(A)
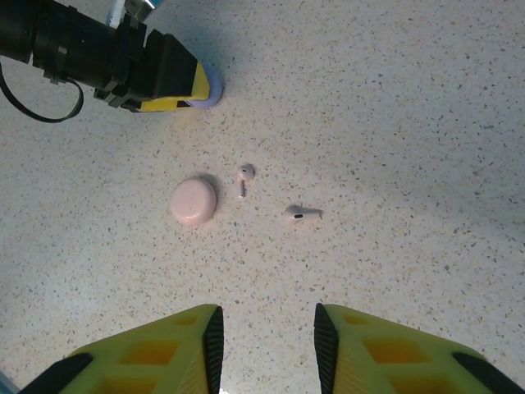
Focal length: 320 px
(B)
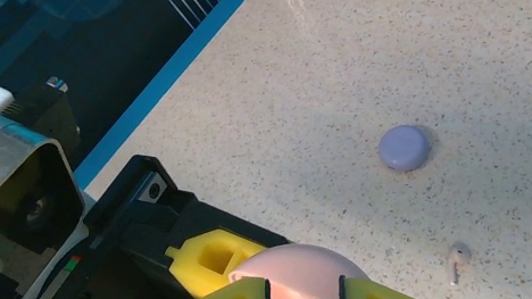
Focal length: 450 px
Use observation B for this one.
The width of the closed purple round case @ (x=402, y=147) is 5.0 cm.
